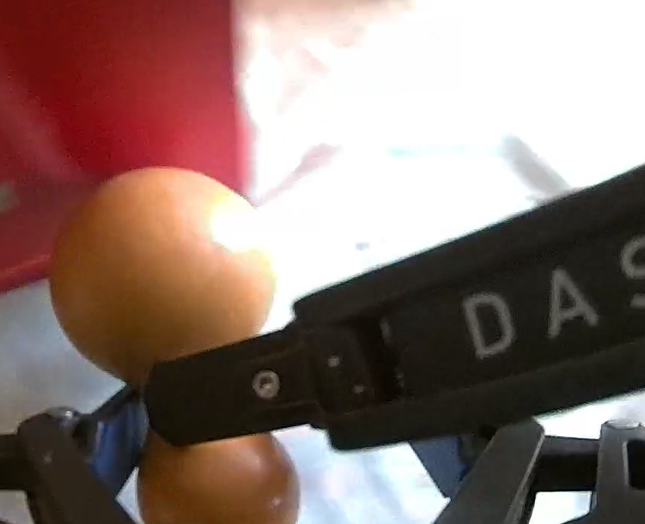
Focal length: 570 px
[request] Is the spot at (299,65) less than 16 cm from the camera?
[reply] No
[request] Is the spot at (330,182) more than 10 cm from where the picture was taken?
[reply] Yes
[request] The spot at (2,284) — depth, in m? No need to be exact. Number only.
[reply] 0.16
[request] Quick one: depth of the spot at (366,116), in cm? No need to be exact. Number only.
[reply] 21
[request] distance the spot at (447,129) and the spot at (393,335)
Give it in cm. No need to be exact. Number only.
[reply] 16
